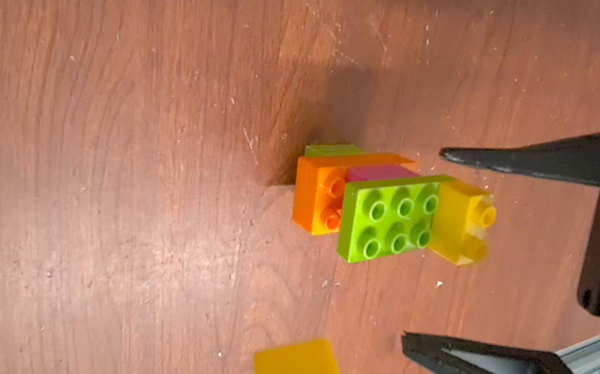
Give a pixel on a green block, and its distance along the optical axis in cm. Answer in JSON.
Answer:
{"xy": [390, 205], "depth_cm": 22.4}

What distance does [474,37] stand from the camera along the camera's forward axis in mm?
305

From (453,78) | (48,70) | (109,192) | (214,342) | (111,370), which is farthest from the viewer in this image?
(453,78)

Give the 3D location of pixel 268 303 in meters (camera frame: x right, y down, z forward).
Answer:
(-0.018, 0.064, 0.287)

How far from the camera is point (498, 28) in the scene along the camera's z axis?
0.313 metres

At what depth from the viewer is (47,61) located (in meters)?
0.194

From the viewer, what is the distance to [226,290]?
0.885 ft

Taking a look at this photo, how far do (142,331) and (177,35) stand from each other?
13.9 centimetres

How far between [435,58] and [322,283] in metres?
0.147

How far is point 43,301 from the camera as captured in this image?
22.3 centimetres

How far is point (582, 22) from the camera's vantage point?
14.03 inches

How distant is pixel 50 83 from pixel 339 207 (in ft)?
0.444

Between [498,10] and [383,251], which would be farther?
[498,10]

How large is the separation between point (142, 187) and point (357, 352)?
193mm

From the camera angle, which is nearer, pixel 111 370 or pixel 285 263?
pixel 111 370

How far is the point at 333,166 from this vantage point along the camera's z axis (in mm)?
237

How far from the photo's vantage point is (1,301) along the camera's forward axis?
8.42 inches

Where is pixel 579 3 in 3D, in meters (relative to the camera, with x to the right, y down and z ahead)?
(0.204, -0.125, 0.347)
